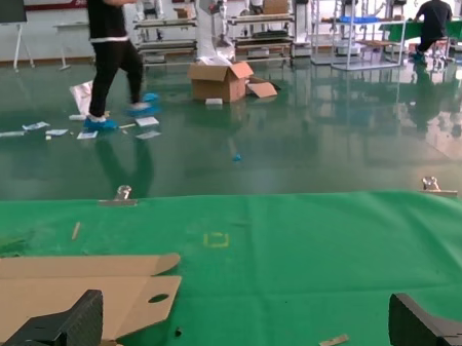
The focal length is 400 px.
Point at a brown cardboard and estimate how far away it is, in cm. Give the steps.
Location: (214, 81)
Edges: (192, 82), (245, 82)
Apparent span = 245 - 192 = 53 px
True span ~ 59.6 cm
Depth = focal length * true span / apparent span = 400 * 59.6 / 53 = 449.8 cm
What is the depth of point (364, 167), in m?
2.976
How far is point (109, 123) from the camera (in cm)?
388.8
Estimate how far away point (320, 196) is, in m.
0.756
